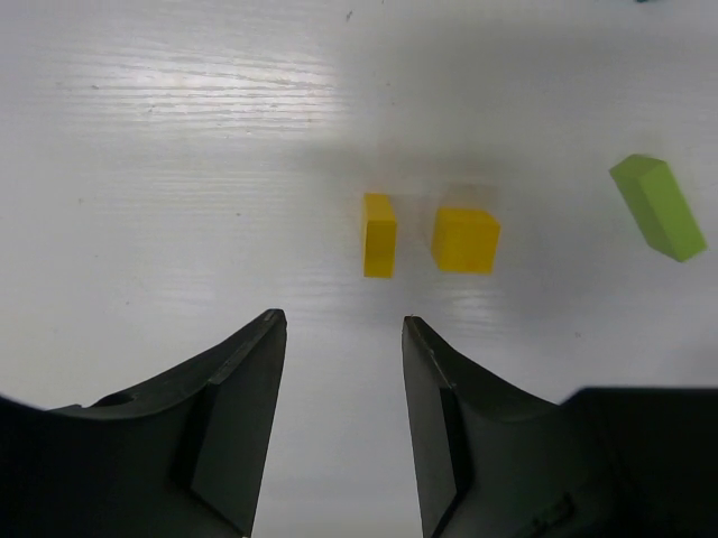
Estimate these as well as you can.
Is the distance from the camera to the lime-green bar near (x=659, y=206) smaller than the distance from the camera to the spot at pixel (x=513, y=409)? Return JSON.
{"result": false}
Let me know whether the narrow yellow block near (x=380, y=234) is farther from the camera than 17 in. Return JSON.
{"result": false}
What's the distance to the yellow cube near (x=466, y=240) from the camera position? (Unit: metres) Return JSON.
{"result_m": 0.201}
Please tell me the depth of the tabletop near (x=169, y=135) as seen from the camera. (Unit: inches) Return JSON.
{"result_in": 8.2}
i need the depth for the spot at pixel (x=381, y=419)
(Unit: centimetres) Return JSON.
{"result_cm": 27.0}
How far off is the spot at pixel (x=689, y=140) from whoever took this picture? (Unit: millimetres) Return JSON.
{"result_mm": 208}
